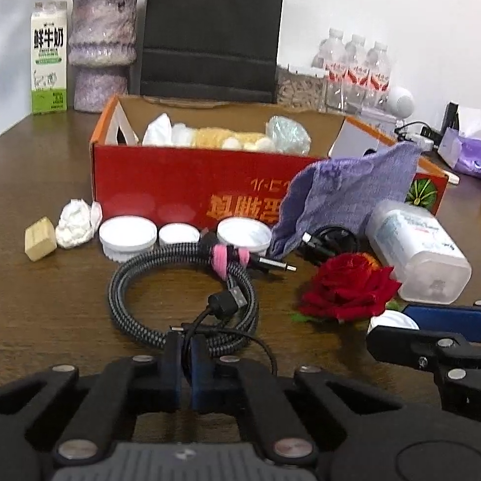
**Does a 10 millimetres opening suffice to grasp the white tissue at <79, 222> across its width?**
no

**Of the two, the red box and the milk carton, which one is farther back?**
the milk carton

